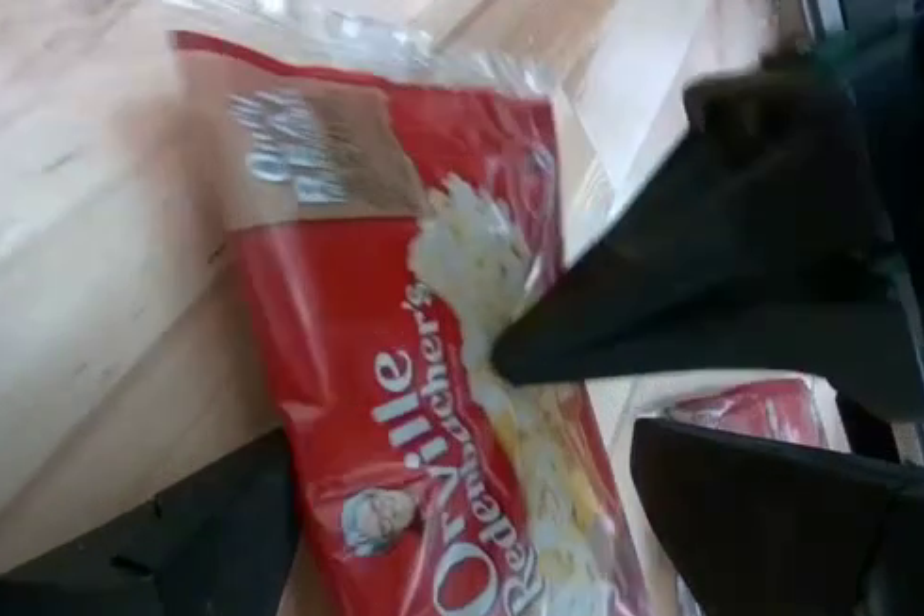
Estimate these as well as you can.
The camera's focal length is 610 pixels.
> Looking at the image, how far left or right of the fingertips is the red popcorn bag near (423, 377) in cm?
Probably 0.8 cm left.
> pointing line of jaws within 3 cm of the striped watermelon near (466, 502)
No striped watermelon in view, so I can't say.
